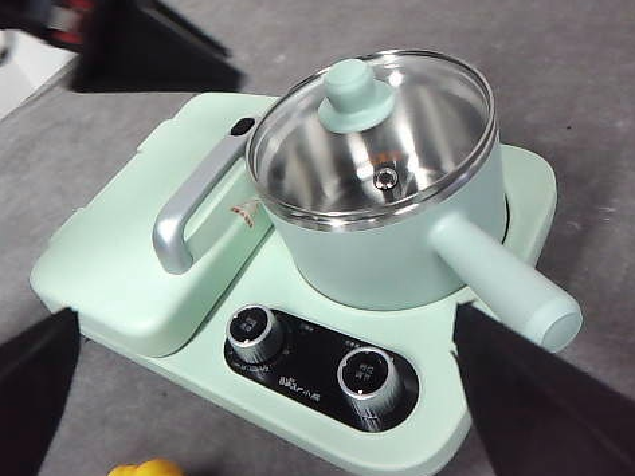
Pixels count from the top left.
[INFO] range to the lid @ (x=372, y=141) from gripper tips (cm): 26.5
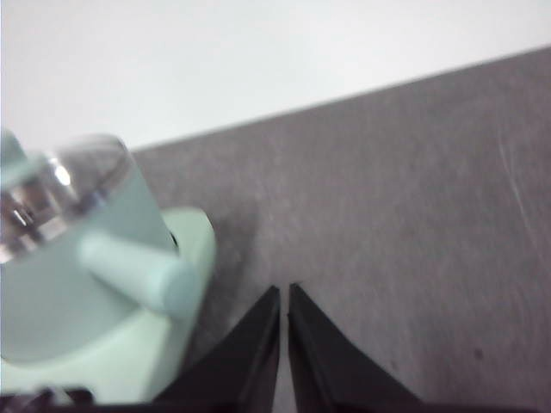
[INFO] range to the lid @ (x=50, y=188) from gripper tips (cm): 23.9
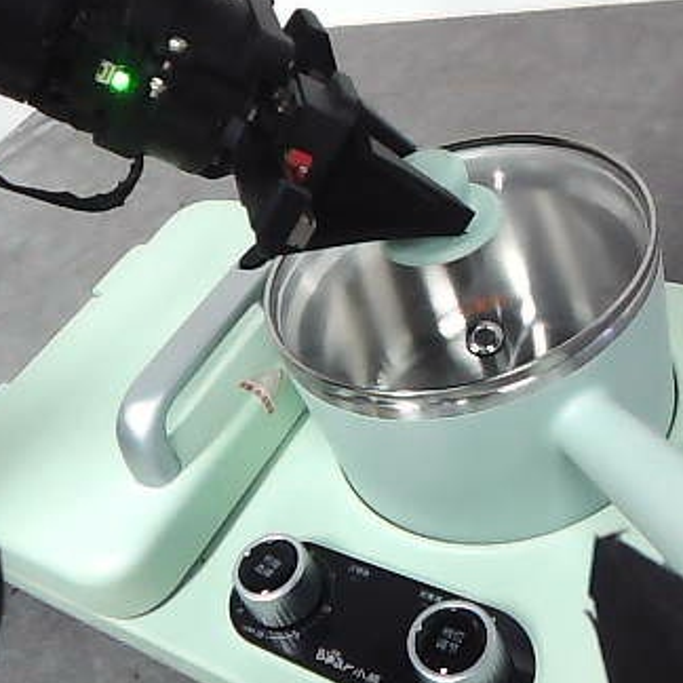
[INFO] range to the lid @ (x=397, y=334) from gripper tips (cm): 28.3
